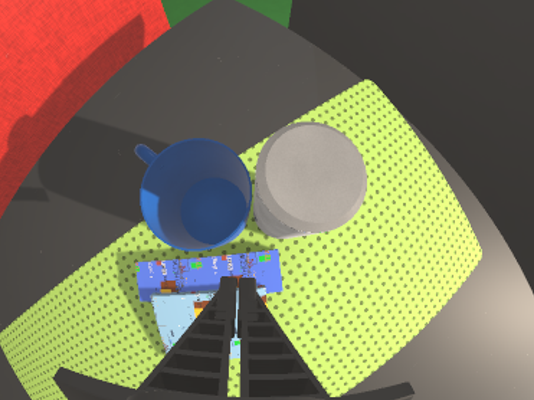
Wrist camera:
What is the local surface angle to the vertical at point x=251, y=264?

90 degrees

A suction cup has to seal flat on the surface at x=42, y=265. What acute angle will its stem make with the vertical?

0 degrees

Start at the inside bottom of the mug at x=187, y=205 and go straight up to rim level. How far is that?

8 cm

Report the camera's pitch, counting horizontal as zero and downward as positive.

80 degrees

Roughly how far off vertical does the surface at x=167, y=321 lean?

77 degrees

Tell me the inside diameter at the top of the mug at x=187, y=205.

7 cm

